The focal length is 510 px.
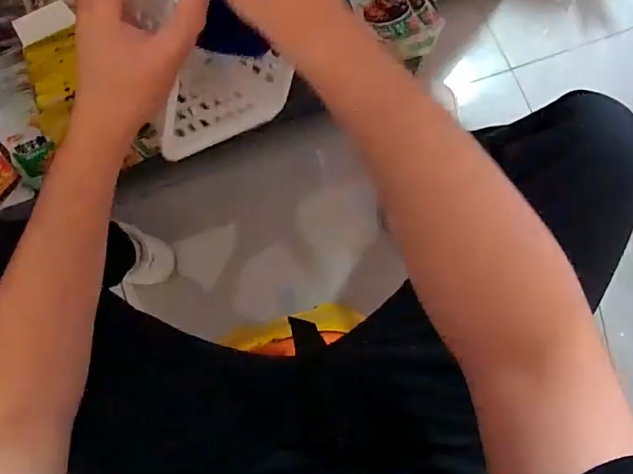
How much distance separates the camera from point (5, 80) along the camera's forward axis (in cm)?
55.2

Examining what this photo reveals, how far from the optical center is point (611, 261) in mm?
396

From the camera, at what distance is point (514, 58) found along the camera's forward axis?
2.929 feet

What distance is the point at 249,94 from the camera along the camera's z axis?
0.405 metres

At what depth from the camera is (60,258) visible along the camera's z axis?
0.290 metres

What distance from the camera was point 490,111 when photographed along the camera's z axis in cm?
86.8

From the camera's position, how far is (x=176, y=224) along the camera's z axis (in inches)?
39.60
